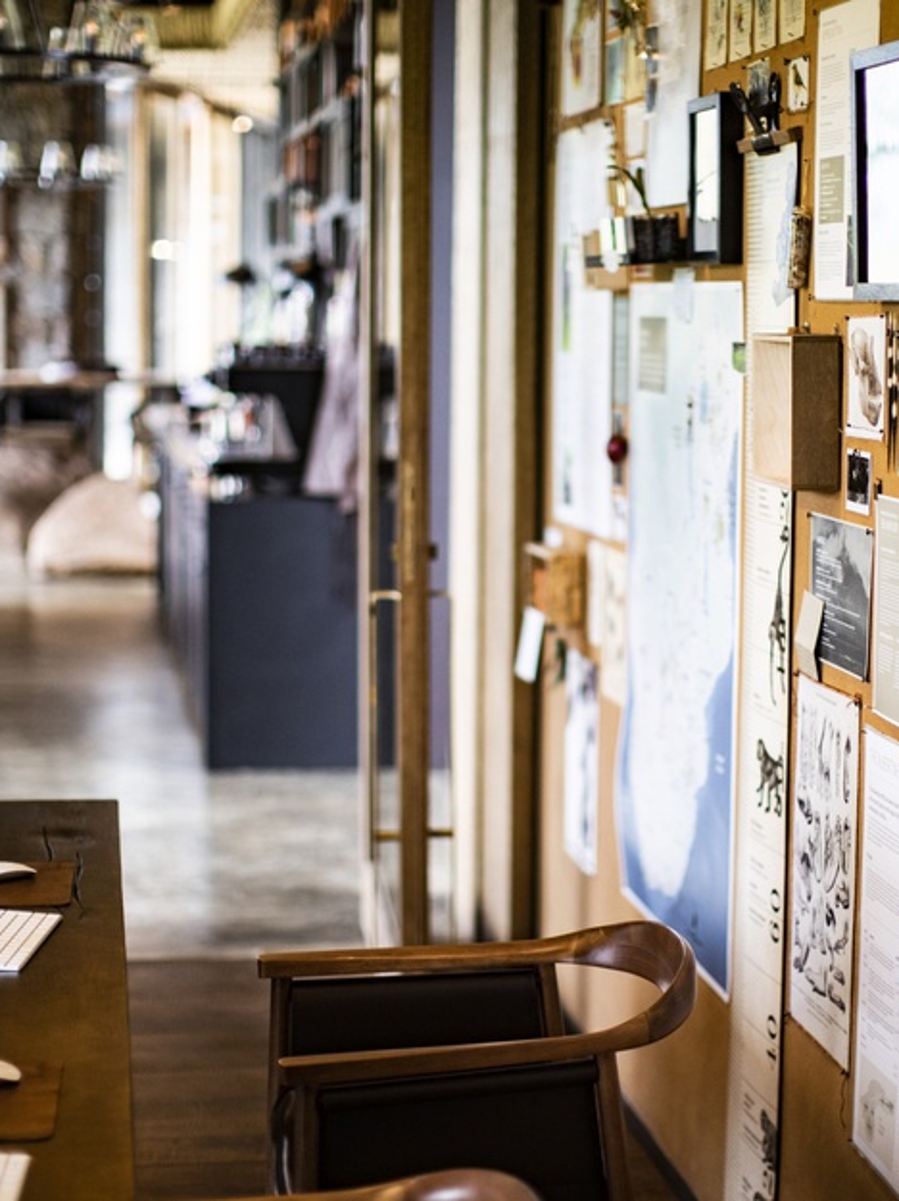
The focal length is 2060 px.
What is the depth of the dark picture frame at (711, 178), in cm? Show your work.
Opposite edges: (715, 93), (714, 264)
Real span ≈ 26.9 cm
Span in pixels = √((715 − 714)² + (264 − 93)²) = 171 px
Distance from the camera = focal length × real span / span in pixels = 2060 × 26.9 / 171 = 324.1 cm
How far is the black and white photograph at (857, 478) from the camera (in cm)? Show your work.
Opposite edges: (859, 449), (859, 513)
Real span ≈ 8.9 cm
Span in pixels = 513 − 449 = 64 px
Distance from the camera = focal length × real span / span in pixels = 2060 × 8.9 / 64 = 286.5 cm
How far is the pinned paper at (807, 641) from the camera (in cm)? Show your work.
Opposite edges: (811, 591), (805, 675)
Real span ≈ 12.4 cm
Span in pixels = √((811 − 805)² + (675 − 591)²) = 84 px
Distance from the camera = focal length × real span / span in pixels = 2060 × 12.4 / 84 = 304.1 cm
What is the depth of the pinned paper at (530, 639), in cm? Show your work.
Opposite edges: (535, 607), (524, 682)
Real span ≈ 16.7 cm
Span in pixels = √((535 − 524)² + (682 − 607)²) = 76 px
Distance from the camera = focal length × real span / span in pixels = 2060 × 16.7 / 76 = 452.7 cm
